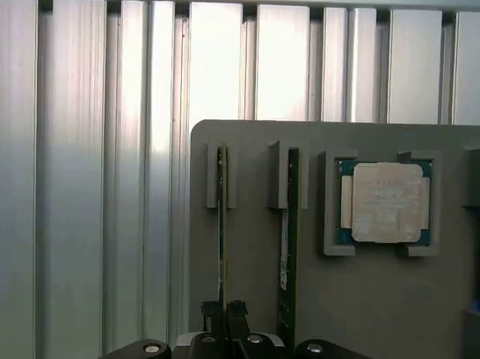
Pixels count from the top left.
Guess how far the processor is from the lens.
18.5 cm
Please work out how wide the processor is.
4.9 cm
